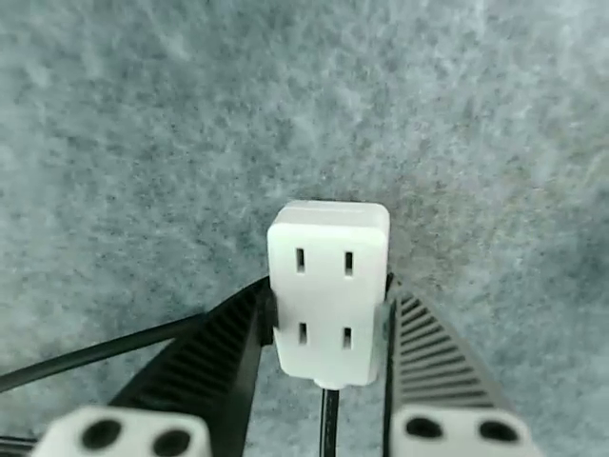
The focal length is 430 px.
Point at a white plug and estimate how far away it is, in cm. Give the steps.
Pixel: (328, 247)
Edge pixels: (274, 293), (384, 297)
Size in the image = sqrt((384 - 274)^2 + (297 - 293)^2) = 110 px
Real size: about 2.9 cm
Depth = focal length * real size / size in the image = 430 * 2.9 / 110 = 11.3 cm
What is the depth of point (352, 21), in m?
0.095
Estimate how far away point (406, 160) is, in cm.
11.1
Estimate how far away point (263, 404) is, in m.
0.158
